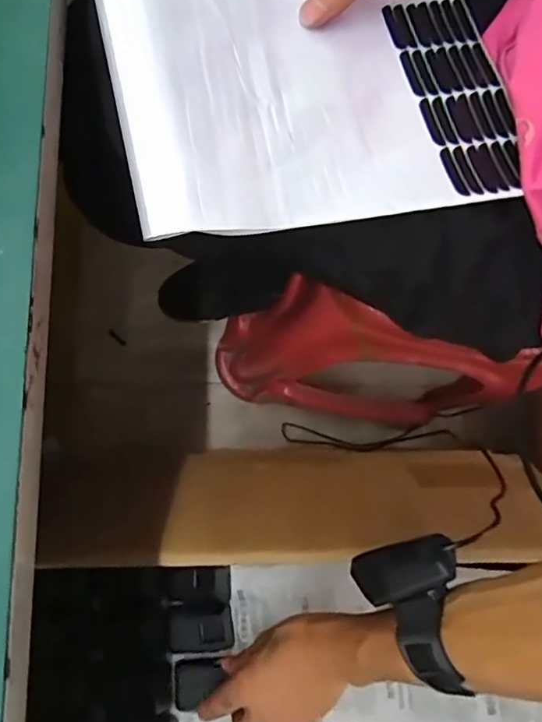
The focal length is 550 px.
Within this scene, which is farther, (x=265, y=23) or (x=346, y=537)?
(x=346, y=537)

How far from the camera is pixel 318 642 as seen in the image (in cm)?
49.6

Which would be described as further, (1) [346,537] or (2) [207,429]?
(2) [207,429]

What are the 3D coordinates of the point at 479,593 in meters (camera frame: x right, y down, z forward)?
(0.125, 0.146, 0.423)

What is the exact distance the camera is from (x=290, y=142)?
1.105 ft

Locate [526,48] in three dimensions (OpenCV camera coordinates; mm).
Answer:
(160, -210, 383)

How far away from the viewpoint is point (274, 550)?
1.821ft

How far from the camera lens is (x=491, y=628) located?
1.294 feet

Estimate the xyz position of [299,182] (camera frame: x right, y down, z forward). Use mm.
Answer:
(13, -112, 336)

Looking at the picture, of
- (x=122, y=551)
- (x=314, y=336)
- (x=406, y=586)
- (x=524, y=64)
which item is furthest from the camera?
(x=314, y=336)

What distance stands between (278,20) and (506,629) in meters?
0.40

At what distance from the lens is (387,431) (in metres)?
1.02

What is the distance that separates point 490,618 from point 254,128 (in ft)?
1.10

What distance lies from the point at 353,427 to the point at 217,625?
49.4 centimetres

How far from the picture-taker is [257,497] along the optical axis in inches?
24.29

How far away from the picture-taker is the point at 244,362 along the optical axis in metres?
0.92

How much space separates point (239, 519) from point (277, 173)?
37.2 cm

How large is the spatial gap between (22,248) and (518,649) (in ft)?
1.17

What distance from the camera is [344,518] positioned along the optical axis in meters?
0.60

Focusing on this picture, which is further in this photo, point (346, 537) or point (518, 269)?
point (346, 537)

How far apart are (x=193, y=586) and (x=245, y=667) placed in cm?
9.9

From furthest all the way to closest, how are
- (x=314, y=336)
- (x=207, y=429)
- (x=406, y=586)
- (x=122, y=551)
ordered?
(x=207, y=429), (x=314, y=336), (x=122, y=551), (x=406, y=586)

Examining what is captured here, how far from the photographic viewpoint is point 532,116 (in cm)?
37.5
